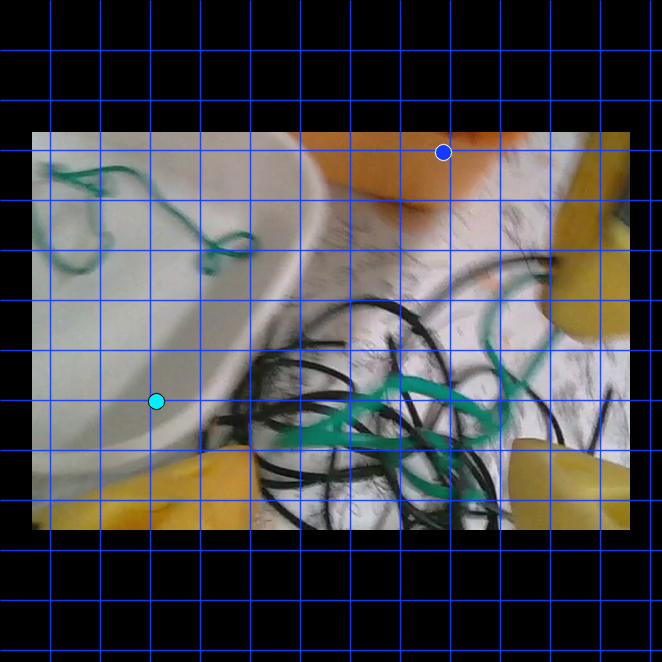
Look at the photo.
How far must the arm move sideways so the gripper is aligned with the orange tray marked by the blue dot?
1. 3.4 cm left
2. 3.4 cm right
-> 2
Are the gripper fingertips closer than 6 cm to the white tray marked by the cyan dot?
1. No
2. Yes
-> 1
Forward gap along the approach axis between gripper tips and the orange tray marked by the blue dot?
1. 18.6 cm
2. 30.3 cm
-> 1
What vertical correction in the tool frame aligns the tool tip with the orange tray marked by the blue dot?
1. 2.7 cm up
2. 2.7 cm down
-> 1
